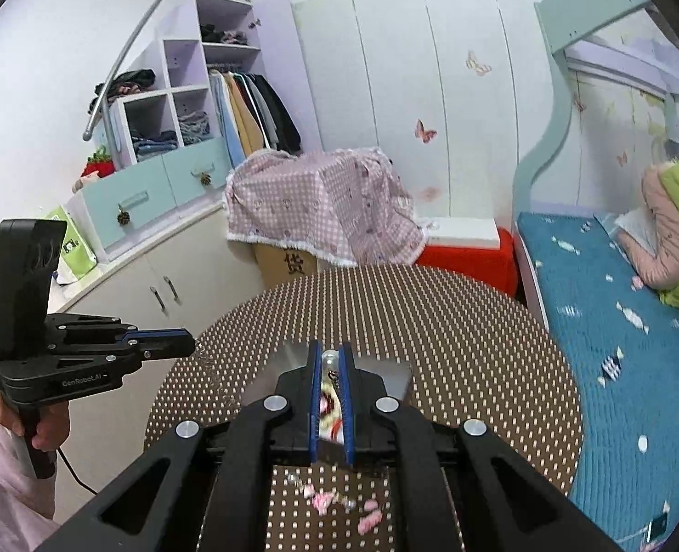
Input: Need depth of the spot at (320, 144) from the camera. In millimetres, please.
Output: approx. 1551 millimetres
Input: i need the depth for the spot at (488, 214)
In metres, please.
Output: approx. 1.439 metres
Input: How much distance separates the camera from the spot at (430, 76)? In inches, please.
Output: approx. 45.6 inches
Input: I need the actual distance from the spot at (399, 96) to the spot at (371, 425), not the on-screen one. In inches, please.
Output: approx. 63.5 inches
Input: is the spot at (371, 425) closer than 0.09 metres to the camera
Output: yes
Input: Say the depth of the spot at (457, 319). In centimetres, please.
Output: approx. 38.2 centimetres
